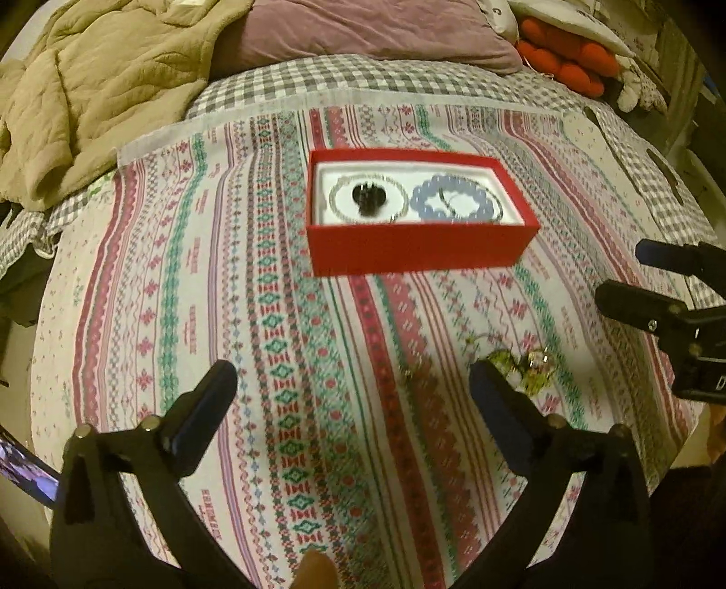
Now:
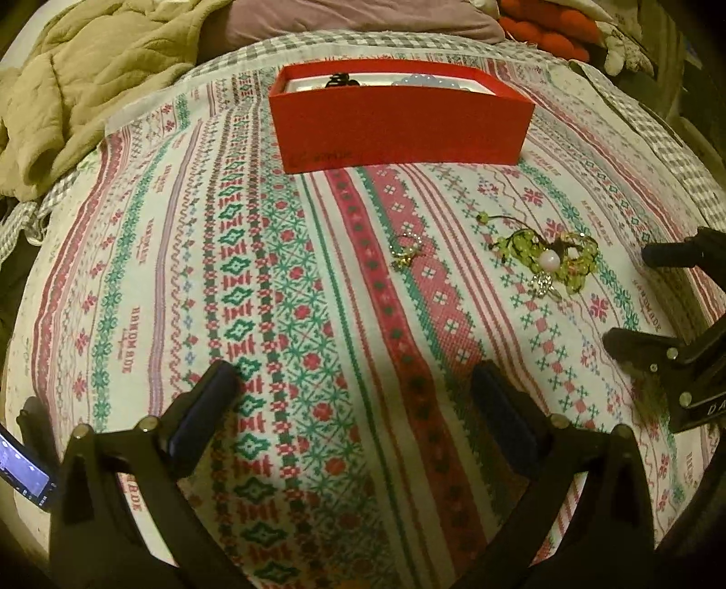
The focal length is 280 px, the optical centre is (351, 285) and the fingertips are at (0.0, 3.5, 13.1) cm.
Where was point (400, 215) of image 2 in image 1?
[408, 334]
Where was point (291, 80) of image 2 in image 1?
[318, 165]
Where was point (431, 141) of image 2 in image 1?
[442, 255]
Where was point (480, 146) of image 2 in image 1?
[484, 255]
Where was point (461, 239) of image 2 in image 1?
[451, 359]
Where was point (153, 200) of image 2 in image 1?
[189, 282]
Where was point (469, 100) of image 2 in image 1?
[480, 230]
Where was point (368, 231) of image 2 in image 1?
[383, 352]
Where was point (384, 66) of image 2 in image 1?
[406, 154]
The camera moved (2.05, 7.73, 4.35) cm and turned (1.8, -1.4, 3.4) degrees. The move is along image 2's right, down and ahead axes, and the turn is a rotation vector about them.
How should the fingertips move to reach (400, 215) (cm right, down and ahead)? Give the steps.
Same point in image 1: (408, 334)
Lens distortion: small
With the camera's turn undone = (408, 334) rotated by (-1.8, 1.4, -3.4) degrees = (419, 340)
Parallax in y = 340 − 215 = 125 px
Pixels from centre = 340 − 285 = 55 px
Depth = (focal length × move down − pixels from centre × move ahead) ÷ parallax = (280 × 7.73 − 55 × 4.35) ÷ 125 = (2164.4 − 239.25) ÷ 125 = 1925.15 ÷ 125 = 15.4 cm
Right of the camera ≈ 2.8 cm
Down from the camera ≈ -4.0 cm
From the fingertips = (right, down, depth) − fingertips = (2.8, -4.0, 15.4) − (0.0, 3.5, 13.1) = (2.8, -7.5, 2.3) cm
Between the fingers? no
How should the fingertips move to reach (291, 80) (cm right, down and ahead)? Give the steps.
Same point in image 1: (318, 165)
Lens distortion: too large to triangulate
Estimated depth ≈ 18.4 cm
Right of the camera ≈ -5.0 cm
Down from the camera ≈ -17.2 cm
From the fingertips = (right, down, depth) − fingertips = (-5.0, -17.2, 18.4) − (0.0, 3.5, 13.1) = (-5.0, -20.7, 5.3) cm
Between the fingers? no
